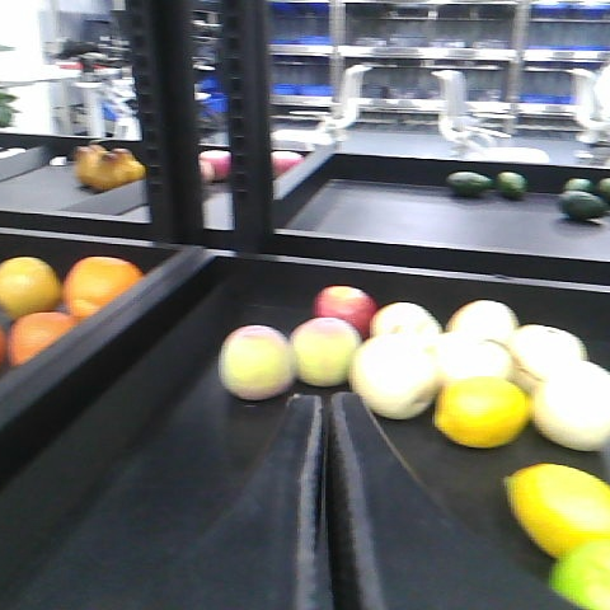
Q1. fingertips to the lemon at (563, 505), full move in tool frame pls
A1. 171 millimetres right / 231 millimetres down / 255 millimetres forward

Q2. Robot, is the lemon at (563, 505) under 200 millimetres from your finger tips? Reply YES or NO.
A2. NO

